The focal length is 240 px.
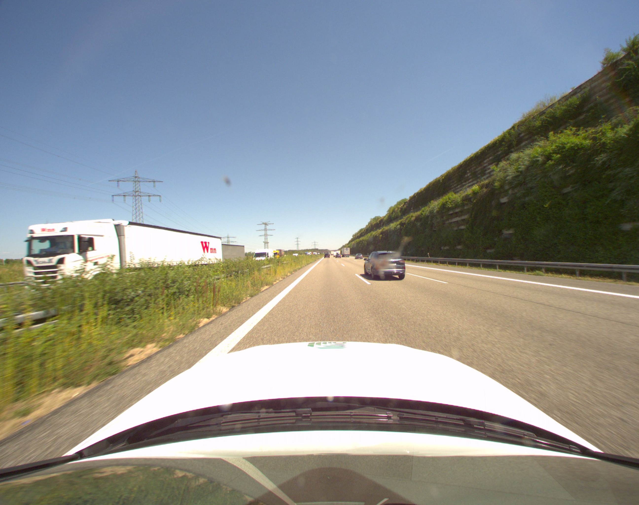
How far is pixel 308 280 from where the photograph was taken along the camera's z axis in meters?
13.9

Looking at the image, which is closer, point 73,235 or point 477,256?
point 73,235

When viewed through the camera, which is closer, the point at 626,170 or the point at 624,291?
the point at 624,291

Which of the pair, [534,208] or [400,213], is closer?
[534,208]

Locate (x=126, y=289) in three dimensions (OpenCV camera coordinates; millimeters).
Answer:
(-3990, 774, 4836)

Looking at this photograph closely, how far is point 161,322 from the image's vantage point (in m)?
4.59

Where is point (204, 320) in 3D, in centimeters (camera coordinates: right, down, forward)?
(-283, 162, 566)

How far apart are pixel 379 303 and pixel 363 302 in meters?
0.51

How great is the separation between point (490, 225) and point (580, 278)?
1358 centimetres

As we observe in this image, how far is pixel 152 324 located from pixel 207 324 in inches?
39.0

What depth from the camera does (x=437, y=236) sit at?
35538mm

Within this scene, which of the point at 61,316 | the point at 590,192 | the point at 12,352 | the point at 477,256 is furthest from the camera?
the point at 477,256

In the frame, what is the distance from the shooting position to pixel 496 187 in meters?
24.3

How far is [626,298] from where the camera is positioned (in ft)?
23.7

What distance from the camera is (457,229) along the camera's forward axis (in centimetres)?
3097

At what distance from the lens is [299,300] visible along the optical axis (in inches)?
310

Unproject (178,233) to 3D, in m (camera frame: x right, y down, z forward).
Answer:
(-12.07, -1.42, 19.82)

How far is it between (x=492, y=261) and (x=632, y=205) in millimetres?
7783

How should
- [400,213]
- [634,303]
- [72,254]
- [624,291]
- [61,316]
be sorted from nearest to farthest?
[61,316], [634,303], [624,291], [72,254], [400,213]

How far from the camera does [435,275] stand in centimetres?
1556

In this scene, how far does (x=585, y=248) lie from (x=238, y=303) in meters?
20.6

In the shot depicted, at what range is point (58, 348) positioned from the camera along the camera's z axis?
3.16 metres

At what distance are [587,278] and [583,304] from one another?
26.7ft
